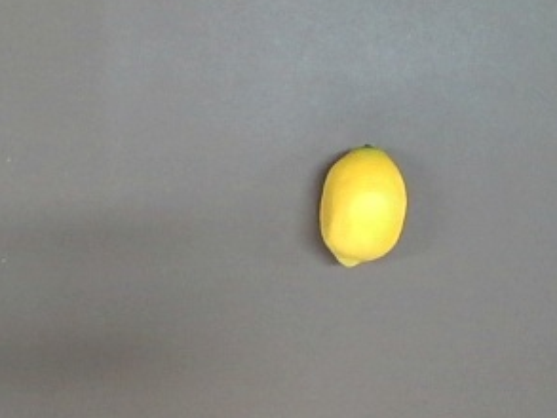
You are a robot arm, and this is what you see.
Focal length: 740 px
Is the small yellow lemon wider than what fits between fingers that open to 0.08m? Answer yes or no.
Answer: no
what sideways direction should the small yellow lemon move in to be centred in the image horizontally?
Answer: left
